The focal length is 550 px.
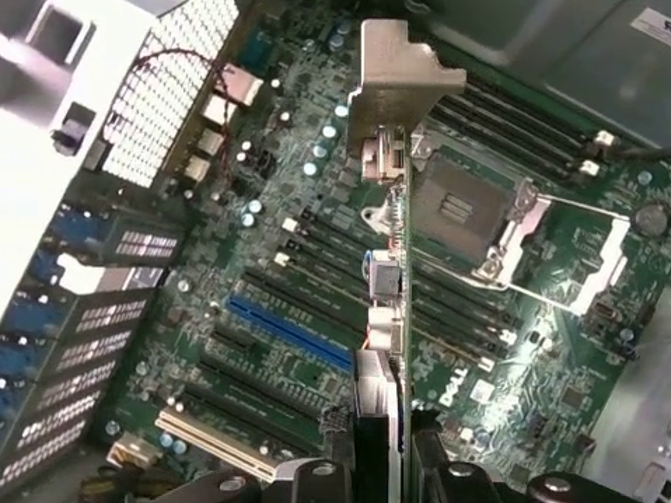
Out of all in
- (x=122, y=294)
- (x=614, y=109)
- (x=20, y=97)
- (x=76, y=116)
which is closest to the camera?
(x=76, y=116)

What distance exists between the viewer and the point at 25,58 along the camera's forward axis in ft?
1.207

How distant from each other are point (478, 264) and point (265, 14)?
200mm

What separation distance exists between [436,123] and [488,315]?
0.410 feet

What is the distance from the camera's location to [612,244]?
0.298 meters

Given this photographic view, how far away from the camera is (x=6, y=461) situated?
0.247 meters

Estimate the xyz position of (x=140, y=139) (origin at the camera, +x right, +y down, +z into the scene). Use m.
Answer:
(-0.095, -0.054, 0.272)

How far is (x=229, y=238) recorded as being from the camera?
0.348m

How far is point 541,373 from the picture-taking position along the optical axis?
1.122 feet

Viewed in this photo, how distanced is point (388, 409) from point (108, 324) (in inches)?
7.85

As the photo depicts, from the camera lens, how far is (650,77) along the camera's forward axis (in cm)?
27.8

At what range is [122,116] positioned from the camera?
0.805 ft

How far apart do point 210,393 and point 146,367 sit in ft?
0.142

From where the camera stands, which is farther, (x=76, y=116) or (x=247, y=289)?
(x=247, y=289)

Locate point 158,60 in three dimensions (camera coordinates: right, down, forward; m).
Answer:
(-0.079, -0.085, 0.251)

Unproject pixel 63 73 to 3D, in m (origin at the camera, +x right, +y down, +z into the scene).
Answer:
(-0.178, -0.117, 0.368)

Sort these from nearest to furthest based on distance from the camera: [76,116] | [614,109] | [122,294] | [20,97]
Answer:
[76,116]
[122,294]
[614,109]
[20,97]

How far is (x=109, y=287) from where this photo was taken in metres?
0.271

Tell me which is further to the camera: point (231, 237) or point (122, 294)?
point (231, 237)

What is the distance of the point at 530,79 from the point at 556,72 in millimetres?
24

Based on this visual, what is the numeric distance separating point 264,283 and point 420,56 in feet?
0.754

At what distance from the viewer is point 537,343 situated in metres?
0.343

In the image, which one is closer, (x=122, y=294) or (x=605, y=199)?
(x=122, y=294)
